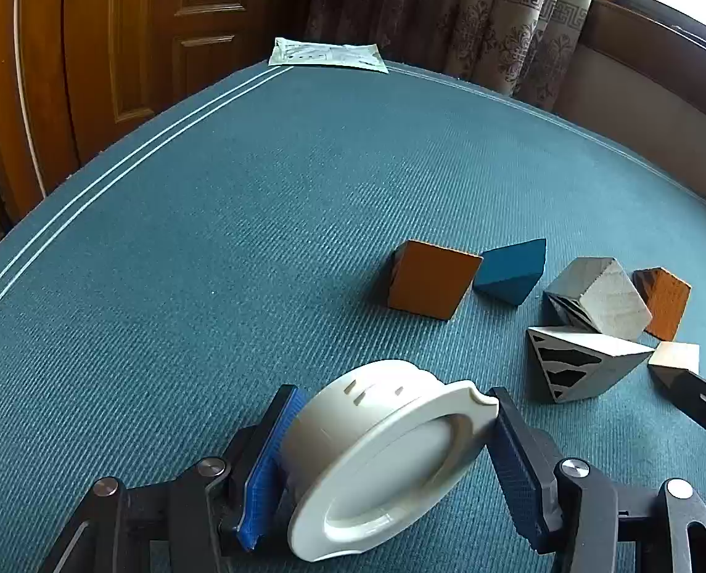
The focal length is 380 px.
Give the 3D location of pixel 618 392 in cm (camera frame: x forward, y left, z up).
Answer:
(14.7, -12.9, -5.2)

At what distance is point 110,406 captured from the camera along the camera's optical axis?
11.7cm

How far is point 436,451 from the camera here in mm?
95

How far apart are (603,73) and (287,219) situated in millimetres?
688

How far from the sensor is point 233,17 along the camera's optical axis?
74.3 centimetres

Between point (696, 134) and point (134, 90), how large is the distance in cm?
119.8

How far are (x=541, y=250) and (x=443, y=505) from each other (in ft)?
0.417

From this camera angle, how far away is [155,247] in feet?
0.569

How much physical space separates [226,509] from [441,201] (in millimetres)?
209

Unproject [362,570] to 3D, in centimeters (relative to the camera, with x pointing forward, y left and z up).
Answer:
(9.3, -0.1, -8.8)

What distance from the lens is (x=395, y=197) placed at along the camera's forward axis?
8.90 inches

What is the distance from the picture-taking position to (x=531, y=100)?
618 millimetres

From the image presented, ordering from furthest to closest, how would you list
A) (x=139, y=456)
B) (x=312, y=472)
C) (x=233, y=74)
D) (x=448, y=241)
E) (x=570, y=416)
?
(x=233, y=74) → (x=448, y=241) → (x=570, y=416) → (x=139, y=456) → (x=312, y=472)

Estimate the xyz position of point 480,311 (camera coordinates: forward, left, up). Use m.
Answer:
(0.172, -0.060, -0.012)

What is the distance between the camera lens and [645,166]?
0.380 meters

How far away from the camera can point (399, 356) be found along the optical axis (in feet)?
0.494

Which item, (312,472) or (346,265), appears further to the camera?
(346,265)

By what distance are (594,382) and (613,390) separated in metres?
0.036

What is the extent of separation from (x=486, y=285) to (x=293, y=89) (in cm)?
27.7

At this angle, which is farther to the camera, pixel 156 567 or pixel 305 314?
pixel 305 314

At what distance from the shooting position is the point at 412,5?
61.2 centimetres

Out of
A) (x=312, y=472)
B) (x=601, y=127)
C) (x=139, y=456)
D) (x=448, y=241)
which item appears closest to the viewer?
(x=312, y=472)
